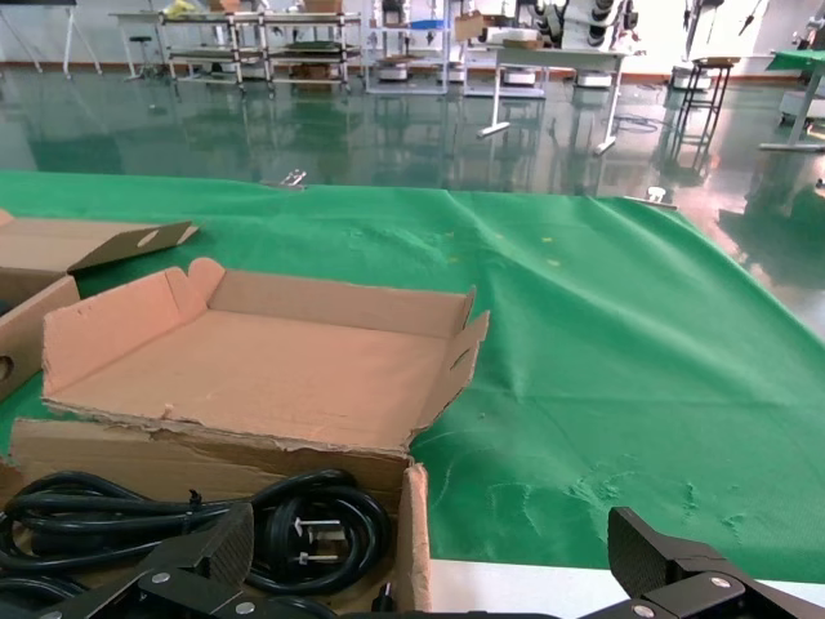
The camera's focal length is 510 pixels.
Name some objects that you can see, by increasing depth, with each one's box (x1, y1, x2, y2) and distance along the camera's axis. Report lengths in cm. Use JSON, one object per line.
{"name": "black power cable", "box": [0, 575, 88, 606], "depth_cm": 22.6}
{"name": "black power cable", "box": [0, 469, 392, 596], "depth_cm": 23.6}
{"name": "white folding table", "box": [431, 560, 825, 618], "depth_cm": 24.4}
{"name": "open cardboard box", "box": [0, 258, 489, 611], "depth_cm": 33.5}
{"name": "green tablecloth", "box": [0, 173, 825, 582], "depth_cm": 39.3}
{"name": "open cardboard box", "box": [0, 210, 196, 401], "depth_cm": 44.3}
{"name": "white folding table", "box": [477, 48, 626, 155], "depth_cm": 272.1}
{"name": "open cardboard box", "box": [454, 10, 485, 43], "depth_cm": 303.3}
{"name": "black stool", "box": [677, 57, 740, 135], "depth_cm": 363.1}
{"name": "black power cable", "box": [614, 113, 670, 134], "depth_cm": 370.8}
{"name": "metal shelf cart", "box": [362, 0, 451, 95], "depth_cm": 446.2}

